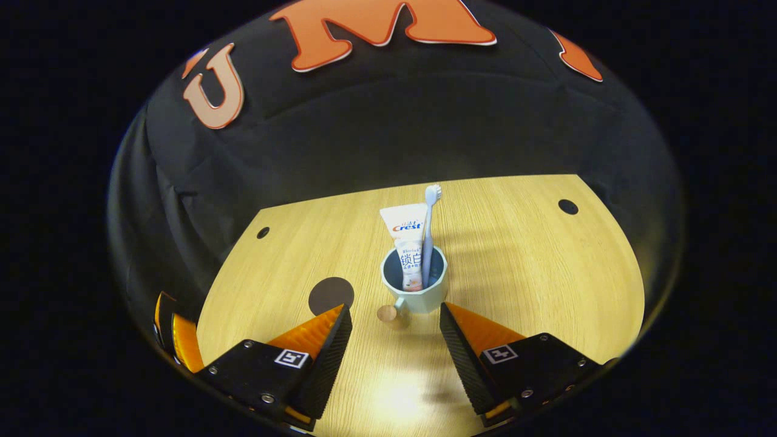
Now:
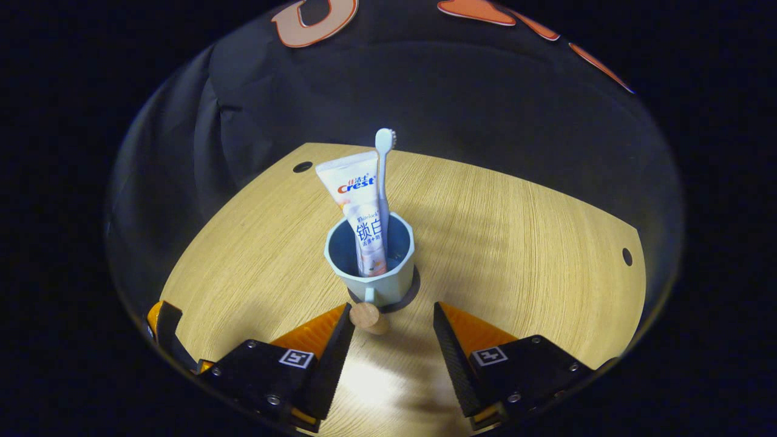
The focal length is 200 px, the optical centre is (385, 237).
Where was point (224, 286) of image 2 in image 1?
hidden
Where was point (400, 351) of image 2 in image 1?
hidden
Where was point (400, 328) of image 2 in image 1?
hidden
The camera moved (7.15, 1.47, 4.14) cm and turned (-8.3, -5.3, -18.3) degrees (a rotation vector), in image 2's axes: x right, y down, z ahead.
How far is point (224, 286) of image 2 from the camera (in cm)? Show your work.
Same point in image 1: hidden, so can't triangulate
Depth by eye ≈ 28.7 cm
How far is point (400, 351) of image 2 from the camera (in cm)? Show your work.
Same point in image 1: hidden, so can't triangulate
Depth by eye ≈ 19.8 cm
